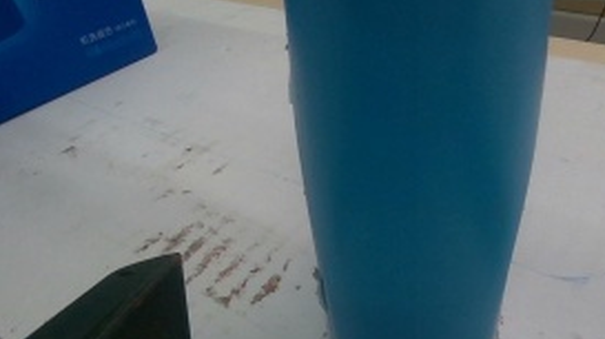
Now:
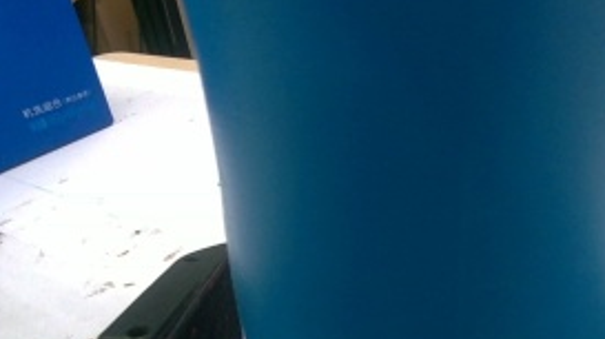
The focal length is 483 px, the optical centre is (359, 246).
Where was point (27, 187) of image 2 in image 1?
[89, 107]
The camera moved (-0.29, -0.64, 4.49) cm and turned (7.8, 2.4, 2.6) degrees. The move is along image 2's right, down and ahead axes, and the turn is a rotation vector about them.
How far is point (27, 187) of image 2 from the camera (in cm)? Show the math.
Same point in image 1: (89, 107)
Lens distortion: small
Without the rotation = (89, 107) rotated by (-7.8, -2.4, -2.6) degrees = (65, 186)
Shift in x = 65 - 27 = 38 px
Pixels from centre = 65 - 359 = -294 px
Depth = (focal length * move right - pixels from centre * move ahead) / shift = (483 * (-0.29) - (-294) * 4.49) / 38 = (-140.07 - (-1320.06)) / 38 = 1179.99 / 38 = 31.1 cm
